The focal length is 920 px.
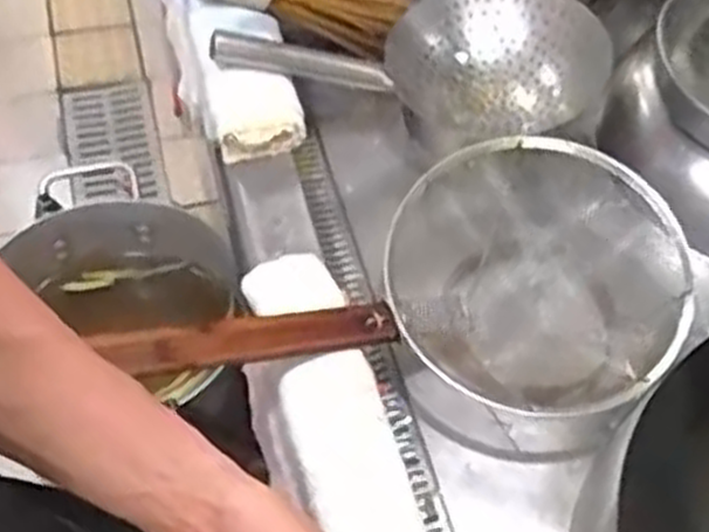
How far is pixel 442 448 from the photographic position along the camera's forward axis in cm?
85.3

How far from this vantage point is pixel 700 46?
1007 mm

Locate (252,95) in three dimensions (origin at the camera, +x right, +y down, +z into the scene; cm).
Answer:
(-10.6, -17.7, 96.3)

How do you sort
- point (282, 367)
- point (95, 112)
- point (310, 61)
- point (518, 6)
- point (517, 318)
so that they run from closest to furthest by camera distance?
point (282, 367) < point (517, 318) < point (310, 61) < point (518, 6) < point (95, 112)

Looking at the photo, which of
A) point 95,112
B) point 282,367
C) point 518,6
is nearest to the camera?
point 282,367

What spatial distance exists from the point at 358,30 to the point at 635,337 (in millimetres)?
492

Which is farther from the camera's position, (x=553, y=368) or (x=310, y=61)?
(x=310, y=61)

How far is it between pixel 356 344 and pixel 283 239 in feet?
0.488

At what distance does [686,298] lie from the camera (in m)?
0.881

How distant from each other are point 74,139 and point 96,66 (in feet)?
0.747

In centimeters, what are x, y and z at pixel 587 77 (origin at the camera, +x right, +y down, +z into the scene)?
(26.1, -21.1, 102.4)

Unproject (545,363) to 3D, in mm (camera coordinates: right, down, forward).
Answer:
(184, 94, 877)

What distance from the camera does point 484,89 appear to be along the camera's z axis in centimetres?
108.7

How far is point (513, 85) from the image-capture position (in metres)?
1.072

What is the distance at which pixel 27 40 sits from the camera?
7.171 feet

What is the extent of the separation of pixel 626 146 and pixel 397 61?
28.4 cm

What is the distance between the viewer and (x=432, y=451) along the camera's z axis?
0.853m

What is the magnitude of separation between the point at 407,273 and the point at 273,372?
0.164 m

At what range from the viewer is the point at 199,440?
0.546 m

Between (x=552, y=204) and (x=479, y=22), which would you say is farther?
(x=479, y=22)

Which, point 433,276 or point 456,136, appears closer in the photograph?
point 433,276

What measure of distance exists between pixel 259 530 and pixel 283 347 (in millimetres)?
249

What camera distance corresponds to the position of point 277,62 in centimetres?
97.9
